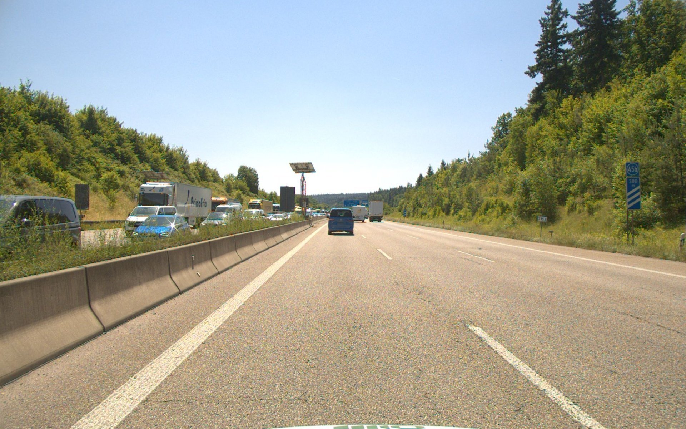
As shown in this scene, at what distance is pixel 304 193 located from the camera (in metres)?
68.0

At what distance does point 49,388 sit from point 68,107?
80.5 meters

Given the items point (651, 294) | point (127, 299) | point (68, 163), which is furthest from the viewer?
point (68, 163)

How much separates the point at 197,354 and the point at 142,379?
3.40ft

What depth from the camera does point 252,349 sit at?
250 inches

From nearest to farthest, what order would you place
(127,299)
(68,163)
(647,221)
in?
(127,299) < (647,221) < (68,163)

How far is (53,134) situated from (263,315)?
6895cm

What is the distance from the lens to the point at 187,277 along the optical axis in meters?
11.5

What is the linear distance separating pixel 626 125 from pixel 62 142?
199ft

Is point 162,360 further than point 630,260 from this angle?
No

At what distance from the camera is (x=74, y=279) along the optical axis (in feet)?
22.4

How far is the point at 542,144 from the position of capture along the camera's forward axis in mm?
74290

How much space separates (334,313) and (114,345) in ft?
10.8

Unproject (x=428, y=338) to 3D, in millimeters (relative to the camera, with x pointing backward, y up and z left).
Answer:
(-6978, -1471, -966)

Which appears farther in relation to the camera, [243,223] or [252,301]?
[243,223]

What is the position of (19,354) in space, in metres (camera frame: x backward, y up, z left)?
(-5.34, -1.27, 3.05)

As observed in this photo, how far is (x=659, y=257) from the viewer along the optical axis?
21237 millimetres

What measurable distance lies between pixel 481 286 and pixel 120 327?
24.8 feet

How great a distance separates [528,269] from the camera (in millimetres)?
16196

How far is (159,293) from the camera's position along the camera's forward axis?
31.4 ft

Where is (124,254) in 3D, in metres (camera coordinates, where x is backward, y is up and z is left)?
(-9.58, -0.68, 3.73)

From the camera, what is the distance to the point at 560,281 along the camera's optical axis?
1337 cm

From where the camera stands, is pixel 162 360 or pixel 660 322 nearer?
pixel 162 360
